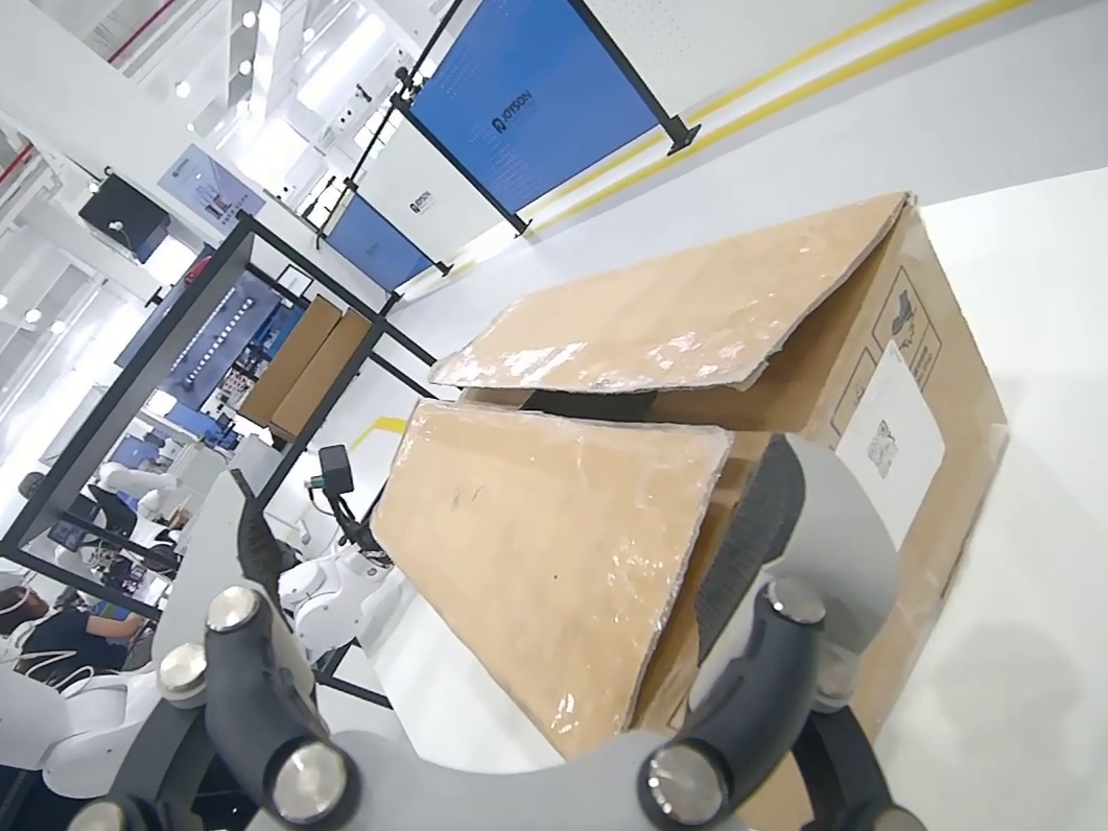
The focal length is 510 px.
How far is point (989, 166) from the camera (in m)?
1.05
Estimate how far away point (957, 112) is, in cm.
120.9
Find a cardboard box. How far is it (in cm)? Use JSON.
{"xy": [321, 315], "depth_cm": 104.0}
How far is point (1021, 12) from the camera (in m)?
1.21
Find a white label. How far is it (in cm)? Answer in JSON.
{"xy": [892, 446], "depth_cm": 20.0}
